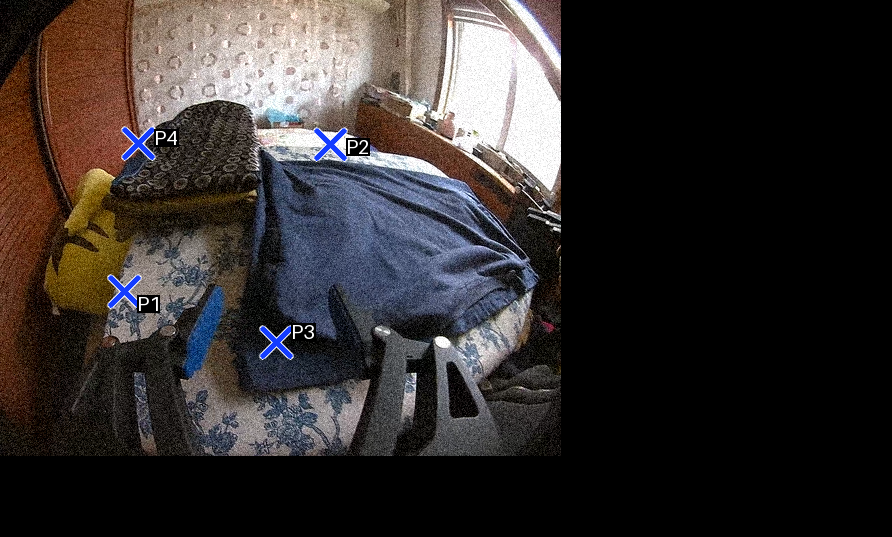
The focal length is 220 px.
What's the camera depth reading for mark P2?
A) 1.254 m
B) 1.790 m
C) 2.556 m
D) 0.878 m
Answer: A
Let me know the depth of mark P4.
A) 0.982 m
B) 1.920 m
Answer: A
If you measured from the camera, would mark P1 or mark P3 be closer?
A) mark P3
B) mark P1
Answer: A
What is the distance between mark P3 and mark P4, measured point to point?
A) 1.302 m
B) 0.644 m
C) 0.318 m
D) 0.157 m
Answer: A
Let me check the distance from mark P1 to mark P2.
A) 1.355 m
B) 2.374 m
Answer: A
